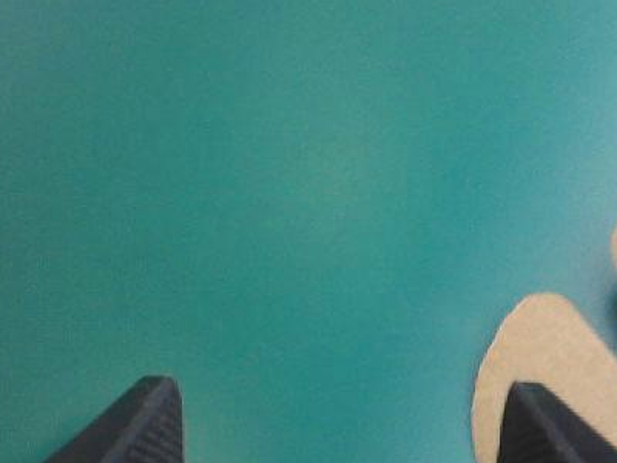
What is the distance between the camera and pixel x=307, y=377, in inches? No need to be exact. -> 16 in.
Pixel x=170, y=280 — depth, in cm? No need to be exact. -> 46 cm.
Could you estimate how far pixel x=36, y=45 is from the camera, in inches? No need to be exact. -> 24 in.
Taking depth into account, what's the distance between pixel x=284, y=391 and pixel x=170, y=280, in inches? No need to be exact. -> 4 in.
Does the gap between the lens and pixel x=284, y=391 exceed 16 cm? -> Yes.
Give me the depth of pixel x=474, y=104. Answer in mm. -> 470 mm.
